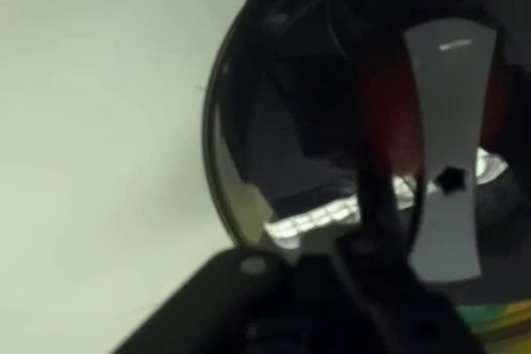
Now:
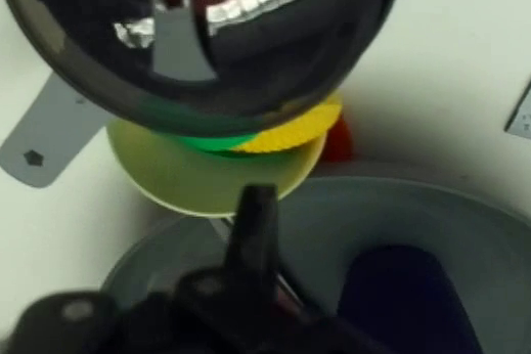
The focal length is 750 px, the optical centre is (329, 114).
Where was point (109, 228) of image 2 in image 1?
out of view
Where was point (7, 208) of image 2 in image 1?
out of view
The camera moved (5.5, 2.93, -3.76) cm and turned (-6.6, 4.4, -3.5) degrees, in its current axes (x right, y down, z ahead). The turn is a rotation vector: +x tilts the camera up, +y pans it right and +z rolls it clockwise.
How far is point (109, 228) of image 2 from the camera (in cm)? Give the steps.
In image 1: out of view, so can't triangulate
Depth ~ 39.1 cm
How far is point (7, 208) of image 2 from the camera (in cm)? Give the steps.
In image 1: out of view, so can't triangulate
Depth ~ 38.4 cm
